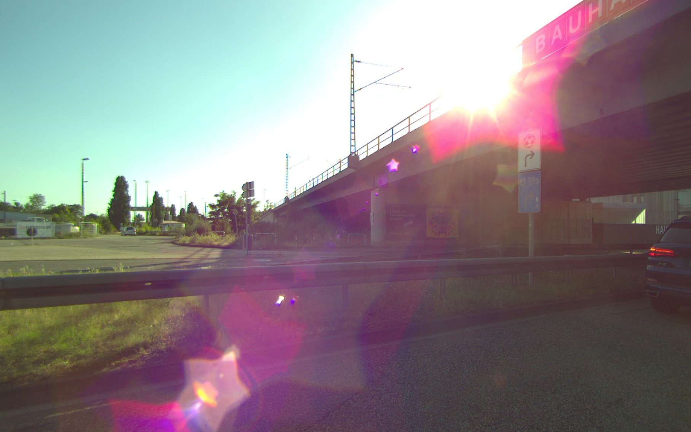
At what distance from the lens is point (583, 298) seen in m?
7.27

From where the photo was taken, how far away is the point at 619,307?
6.85 metres

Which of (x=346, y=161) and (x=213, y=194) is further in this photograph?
(x=213, y=194)

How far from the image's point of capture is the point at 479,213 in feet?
114

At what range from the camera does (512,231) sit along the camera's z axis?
3671 centimetres

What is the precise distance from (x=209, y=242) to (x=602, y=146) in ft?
81.9

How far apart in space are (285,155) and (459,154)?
54.3m

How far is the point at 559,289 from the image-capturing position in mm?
7580

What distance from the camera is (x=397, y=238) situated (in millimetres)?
31125

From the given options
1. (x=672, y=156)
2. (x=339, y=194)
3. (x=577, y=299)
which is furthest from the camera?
(x=339, y=194)

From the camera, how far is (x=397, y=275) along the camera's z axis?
5757 millimetres

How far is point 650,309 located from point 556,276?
2.68 meters

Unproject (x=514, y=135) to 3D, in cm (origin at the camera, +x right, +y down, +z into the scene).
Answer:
(394, -180, 869)

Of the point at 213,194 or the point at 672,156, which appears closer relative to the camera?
the point at 672,156

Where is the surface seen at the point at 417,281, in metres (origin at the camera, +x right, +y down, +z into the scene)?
(1.59, 1.39, 8.20)

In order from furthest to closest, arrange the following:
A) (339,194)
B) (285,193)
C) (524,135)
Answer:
(285,193)
(339,194)
(524,135)

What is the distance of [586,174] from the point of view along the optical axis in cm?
2554

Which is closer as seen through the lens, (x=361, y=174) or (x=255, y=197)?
(x=361, y=174)

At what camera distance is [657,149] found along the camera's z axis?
684 inches

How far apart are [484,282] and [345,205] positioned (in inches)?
2270

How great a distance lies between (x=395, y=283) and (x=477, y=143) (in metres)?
12.4

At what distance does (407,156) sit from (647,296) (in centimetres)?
1971

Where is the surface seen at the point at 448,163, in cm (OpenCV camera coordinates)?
(622, -302, 2252)
